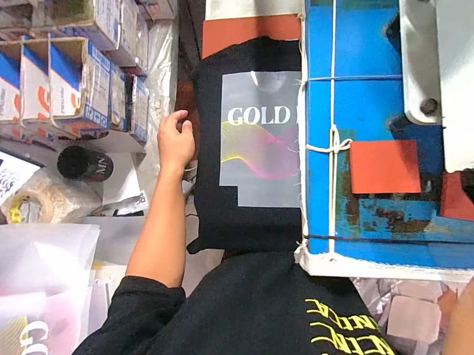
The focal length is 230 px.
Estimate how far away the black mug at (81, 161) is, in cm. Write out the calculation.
Opposite edges: (57, 158), (113, 171)
True span ≈ 14.9 cm
Apparent span = √((113 − 57)² + (171 − 158)²) = 57 px
Distance = focal length × true span / apparent span = 230 × 14.9 / 57 = 60.1 cm
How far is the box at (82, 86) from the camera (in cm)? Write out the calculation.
Opposite edges: (79, 37), (81, 135)
True span ≈ 19.3 cm
Apparent span = √((81 − 79)² + (135 − 37)²) = 98 px
Distance = focal length × true span / apparent span = 230 × 19.3 / 98 = 45.3 cm
